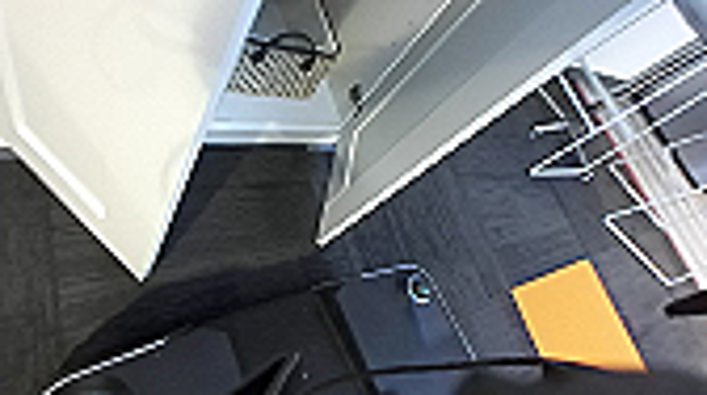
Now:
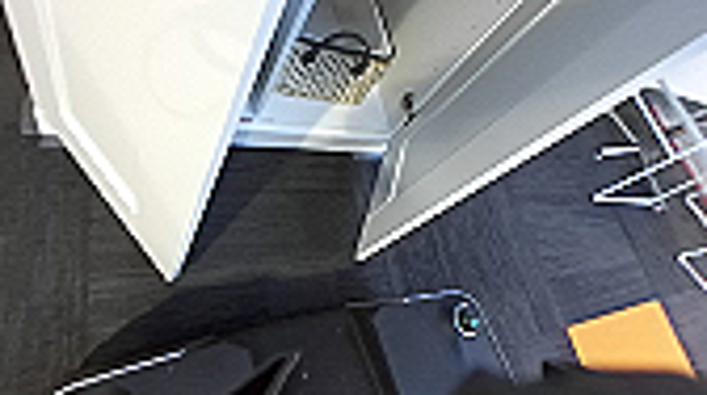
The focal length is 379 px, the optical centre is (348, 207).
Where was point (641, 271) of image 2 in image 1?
[573, 234]
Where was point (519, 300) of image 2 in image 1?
[469, 269]
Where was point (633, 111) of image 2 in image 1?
[558, 90]
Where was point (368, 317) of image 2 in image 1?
[331, 294]
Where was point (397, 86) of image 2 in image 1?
[345, 79]
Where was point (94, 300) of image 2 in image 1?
[66, 305]
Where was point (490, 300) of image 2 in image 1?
[443, 272]
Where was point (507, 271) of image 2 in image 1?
[456, 243]
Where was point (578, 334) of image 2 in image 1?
[521, 295]
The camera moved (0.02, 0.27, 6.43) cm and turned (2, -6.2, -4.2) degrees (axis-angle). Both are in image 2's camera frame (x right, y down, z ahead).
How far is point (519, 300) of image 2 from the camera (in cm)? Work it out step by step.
Same point in image 1: (469, 269)
Lens distortion: small
With the camera's turn undone = (469, 269) rotated by (-2, 6.2, 4.2) degrees = (511, 296)
Disparity in x = 511 - 519 = -8 px, too small to triangulate
Estimated depth ≈ 114.9 cm
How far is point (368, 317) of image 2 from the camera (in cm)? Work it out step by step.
Same point in image 1: (331, 294)
Lens distortion: small
With the camera's turn undone = (331, 294) rotated by (-2, 6.2, 4.2) degrees = (365, 308)
Disparity in y = 308 - 317 = -9 px, too small to triangulate
Estimated depth ≈ 60.0 cm
